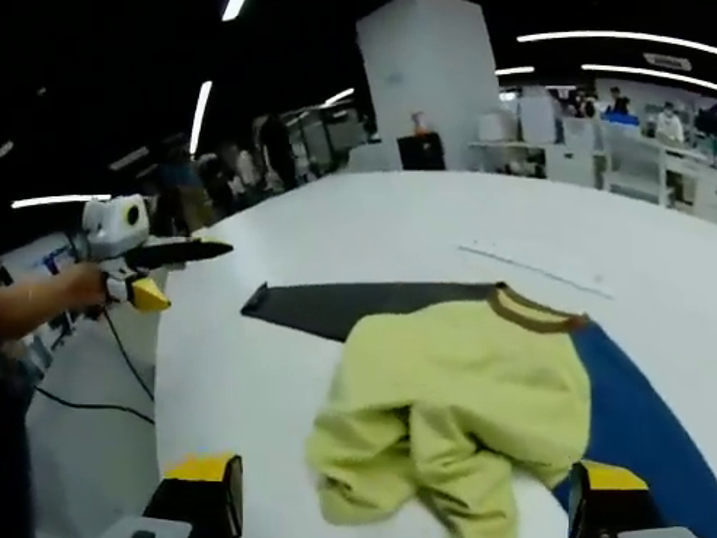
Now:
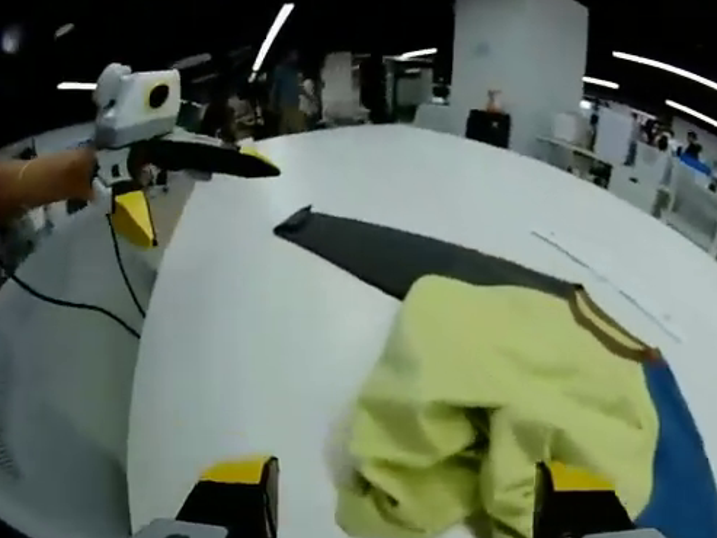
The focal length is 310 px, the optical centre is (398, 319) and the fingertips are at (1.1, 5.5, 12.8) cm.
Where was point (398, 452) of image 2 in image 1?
[346, 452]
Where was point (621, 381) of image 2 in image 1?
[544, 354]
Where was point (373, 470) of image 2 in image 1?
[328, 467]
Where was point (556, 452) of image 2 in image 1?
[471, 429]
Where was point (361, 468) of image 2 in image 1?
[322, 469]
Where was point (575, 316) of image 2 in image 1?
[497, 311]
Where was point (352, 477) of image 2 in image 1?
[323, 479]
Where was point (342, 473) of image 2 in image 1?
[318, 479]
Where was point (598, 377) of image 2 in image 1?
[521, 357]
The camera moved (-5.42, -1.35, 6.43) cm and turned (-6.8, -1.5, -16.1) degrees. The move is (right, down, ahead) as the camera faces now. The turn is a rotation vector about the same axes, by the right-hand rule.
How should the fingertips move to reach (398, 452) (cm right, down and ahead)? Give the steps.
Match in image 1: (346, 452)
Lens distortion: too large to triangulate
Estimated depth: about 15.7 cm
Right of the camera: about 0.0 cm
Down from the camera: about 7.2 cm
Offset = (right, down, depth) - fingertips = (0.0, 7.2, 15.7) - (1.1, 5.5, 12.8) = (-1.1, 1.7, 2.9) cm
Between the fingers? no
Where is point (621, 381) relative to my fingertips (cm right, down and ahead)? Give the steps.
Match in image 1: (544, 354)
Lens distortion: too large to triangulate
Estimated depth: about 21.2 cm
Right of the camera: about 19.1 cm
Down from the camera: about 5.3 cm
Offset = (right, down, depth) - fingertips = (19.1, 5.3, 21.2) - (1.1, 5.5, 12.8) = (18.0, -0.2, 8.4) cm
Between the fingers? no
